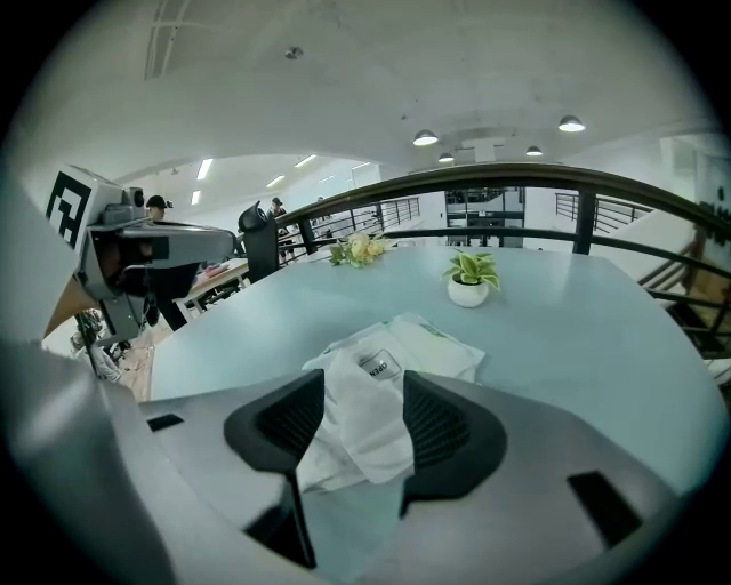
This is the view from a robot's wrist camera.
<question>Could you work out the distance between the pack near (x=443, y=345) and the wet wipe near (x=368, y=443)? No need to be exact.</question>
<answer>~107 mm</answer>
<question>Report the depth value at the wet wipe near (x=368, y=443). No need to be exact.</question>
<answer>~90 mm</answer>
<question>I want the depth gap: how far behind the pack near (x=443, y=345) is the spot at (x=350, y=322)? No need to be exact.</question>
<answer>~118 mm</answer>
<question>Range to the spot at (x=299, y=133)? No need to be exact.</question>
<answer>~2272 mm</answer>
